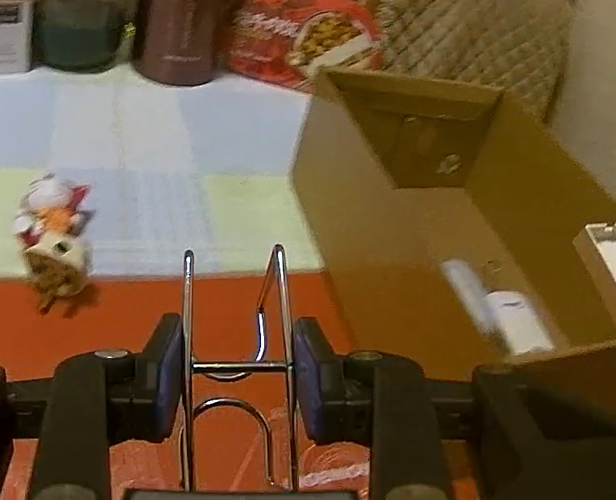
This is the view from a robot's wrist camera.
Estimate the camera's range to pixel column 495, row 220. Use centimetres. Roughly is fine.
61
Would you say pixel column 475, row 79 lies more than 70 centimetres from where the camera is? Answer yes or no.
yes
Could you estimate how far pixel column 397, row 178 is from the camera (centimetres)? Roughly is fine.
62
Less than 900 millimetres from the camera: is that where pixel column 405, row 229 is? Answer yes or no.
yes
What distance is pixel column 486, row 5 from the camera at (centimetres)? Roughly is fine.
86
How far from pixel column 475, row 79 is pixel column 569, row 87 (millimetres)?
254
